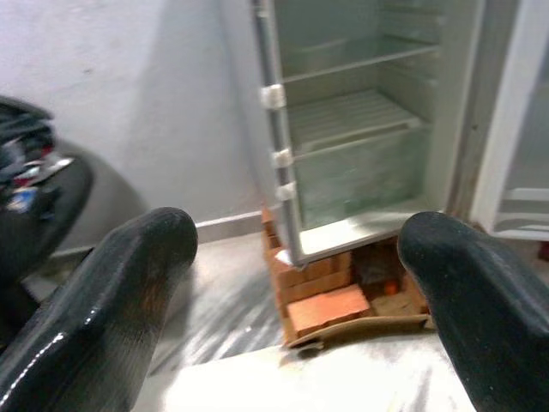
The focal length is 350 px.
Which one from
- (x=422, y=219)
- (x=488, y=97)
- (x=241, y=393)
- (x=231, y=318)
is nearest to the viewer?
(x=422, y=219)

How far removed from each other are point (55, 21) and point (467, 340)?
1134 millimetres

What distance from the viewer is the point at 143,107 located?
1028 mm

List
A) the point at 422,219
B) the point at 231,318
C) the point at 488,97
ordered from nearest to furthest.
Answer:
the point at 422,219 → the point at 488,97 → the point at 231,318

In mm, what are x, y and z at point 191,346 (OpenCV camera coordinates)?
(-238, 391, 976)

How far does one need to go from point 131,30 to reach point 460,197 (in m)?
0.95

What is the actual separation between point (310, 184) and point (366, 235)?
19.9cm

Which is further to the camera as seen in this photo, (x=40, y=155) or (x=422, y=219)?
(x=40, y=155)

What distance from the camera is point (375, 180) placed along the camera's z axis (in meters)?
0.91

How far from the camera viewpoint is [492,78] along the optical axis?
0.69 m

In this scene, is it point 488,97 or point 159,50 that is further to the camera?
point 159,50

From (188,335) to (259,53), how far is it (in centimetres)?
78.9

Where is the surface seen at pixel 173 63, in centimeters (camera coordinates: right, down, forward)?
(-29.1, -40.3, 98.0)

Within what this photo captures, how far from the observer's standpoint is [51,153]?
0.92 meters

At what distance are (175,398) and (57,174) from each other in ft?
2.10

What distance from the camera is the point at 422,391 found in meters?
0.80

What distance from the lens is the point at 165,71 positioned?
3.239ft

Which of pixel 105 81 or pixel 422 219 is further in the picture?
pixel 105 81

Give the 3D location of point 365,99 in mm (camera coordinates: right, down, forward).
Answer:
(253, -303, 989)

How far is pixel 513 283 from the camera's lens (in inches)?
2.46

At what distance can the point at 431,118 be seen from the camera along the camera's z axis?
0.85 metres

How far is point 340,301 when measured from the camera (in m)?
0.95

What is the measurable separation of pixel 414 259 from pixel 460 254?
1.7cm
